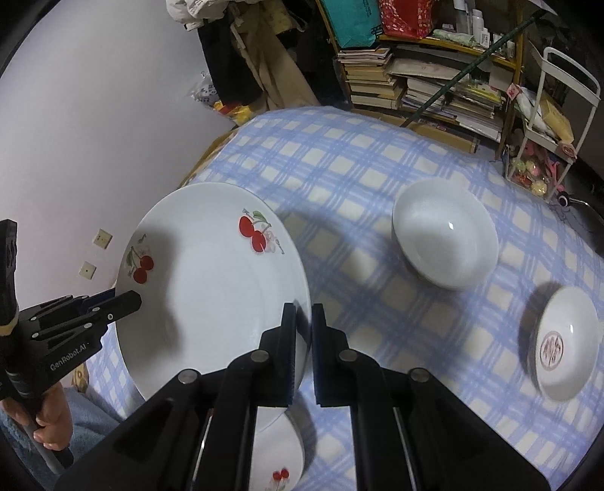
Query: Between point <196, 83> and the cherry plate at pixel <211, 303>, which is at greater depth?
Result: point <196, 83>
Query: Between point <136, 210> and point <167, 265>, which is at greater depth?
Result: point <136, 210>
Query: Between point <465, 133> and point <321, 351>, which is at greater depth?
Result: point <465, 133>
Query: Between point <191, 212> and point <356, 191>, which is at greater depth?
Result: point <356, 191>
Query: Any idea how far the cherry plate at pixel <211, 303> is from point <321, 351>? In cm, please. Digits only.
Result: 10.8
